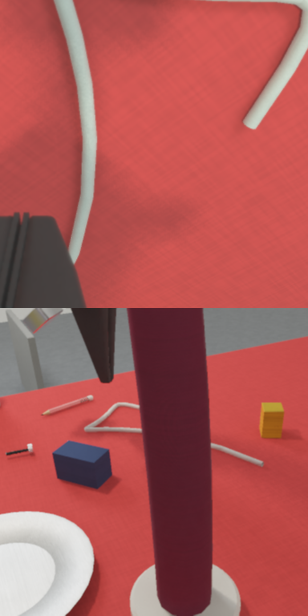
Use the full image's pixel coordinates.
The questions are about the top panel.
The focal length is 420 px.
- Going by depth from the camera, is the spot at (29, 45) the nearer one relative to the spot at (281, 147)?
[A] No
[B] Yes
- [B] Yes
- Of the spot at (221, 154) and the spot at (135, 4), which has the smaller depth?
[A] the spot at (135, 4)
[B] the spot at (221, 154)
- [A] the spot at (135, 4)
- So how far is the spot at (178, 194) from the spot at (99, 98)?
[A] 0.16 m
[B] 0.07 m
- [B] 0.07 m
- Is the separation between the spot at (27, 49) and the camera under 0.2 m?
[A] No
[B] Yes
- [B] Yes
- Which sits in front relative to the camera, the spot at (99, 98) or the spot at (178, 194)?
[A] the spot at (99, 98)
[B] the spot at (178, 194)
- [A] the spot at (99, 98)
